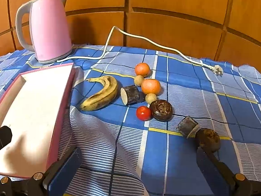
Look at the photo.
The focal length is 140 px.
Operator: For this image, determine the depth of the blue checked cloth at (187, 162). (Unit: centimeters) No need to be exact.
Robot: 19
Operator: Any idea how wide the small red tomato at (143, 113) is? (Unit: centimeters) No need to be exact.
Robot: 3
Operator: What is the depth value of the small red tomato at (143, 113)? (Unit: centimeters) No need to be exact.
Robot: 24
